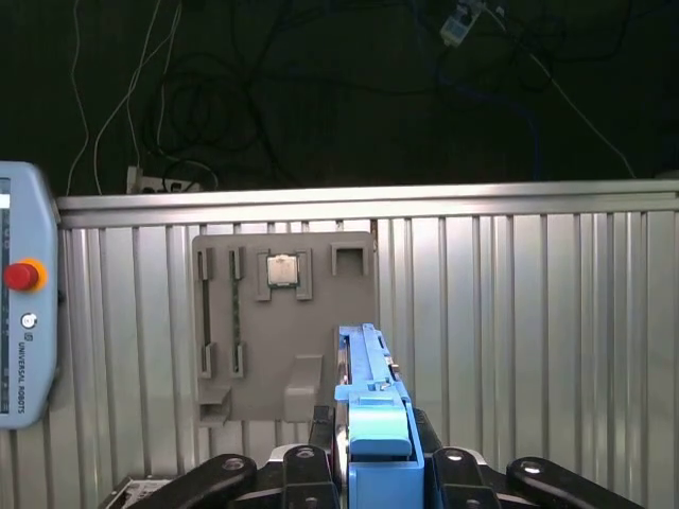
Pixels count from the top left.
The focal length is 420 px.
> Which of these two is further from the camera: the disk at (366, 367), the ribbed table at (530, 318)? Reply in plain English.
When the disk at (366, 367) and the ribbed table at (530, 318) are compared by camera distance, the farther is the ribbed table.
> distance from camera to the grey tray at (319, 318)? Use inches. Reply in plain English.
Looking through the camera, the grey tray at (319, 318) is about 19.1 inches away.
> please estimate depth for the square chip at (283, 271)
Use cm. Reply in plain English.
In this image, the depth of the square chip at (283, 271) is roughly 47.1 centimeters.
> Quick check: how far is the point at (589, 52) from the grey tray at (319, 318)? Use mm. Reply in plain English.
The segment joining the point at (589, 52) and the grey tray at (319, 318) has a length of 1354 millimeters.
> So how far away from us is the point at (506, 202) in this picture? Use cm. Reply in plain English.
From the lens, the point at (506, 202) is about 48.8 centimeters away.
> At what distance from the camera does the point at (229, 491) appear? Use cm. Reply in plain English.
From where the picture was taken, the point at (229, 491) is about 9.8 centimeters away.
